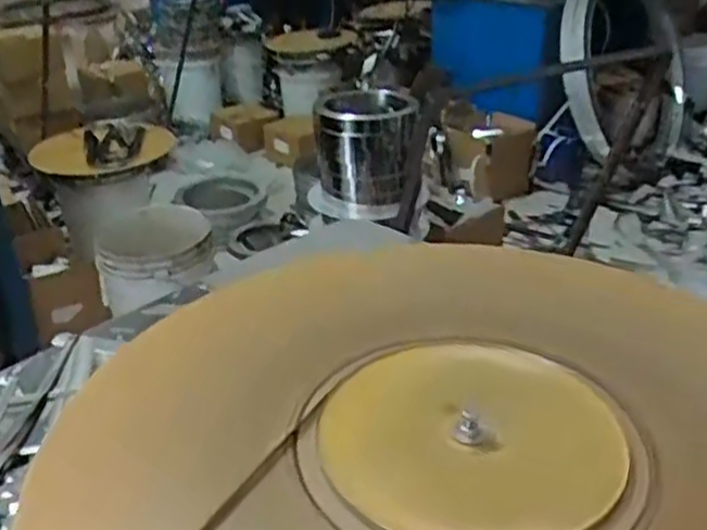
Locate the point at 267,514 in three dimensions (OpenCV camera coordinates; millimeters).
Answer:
(-83, 240, 727)

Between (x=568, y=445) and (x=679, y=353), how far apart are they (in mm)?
359

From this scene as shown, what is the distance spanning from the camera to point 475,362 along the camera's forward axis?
810 mm

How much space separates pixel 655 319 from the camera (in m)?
0.960

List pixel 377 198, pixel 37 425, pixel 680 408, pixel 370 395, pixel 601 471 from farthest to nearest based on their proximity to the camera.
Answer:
pixel 377 198 > pixel 680 408 > pixel 37 425 > pixel 370 395 > pixel 601 471

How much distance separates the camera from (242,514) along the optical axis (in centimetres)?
73.1

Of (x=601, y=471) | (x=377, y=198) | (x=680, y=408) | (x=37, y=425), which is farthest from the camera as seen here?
(x=377, y=198)

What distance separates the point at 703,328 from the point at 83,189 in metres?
2.209

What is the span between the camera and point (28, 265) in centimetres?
232.3

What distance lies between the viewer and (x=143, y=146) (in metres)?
2.786

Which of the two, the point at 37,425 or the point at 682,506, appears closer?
the point at 37,425

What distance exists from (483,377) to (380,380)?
0.109 meters

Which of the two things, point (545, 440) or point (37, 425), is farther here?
point (37, 425)

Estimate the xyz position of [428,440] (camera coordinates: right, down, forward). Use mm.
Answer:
(73, 172, 739)

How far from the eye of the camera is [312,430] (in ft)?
2.486

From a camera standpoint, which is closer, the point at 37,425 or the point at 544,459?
the point at 544,459

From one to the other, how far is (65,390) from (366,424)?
1.298ft

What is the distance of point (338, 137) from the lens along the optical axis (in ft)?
5.824

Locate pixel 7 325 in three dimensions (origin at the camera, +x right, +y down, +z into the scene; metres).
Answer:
(-0.942, 0.164, 2.054)

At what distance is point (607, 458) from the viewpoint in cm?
69.9

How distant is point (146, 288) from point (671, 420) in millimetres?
1377

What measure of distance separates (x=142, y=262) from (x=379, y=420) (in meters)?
1.371

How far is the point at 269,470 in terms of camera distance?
73.2cm
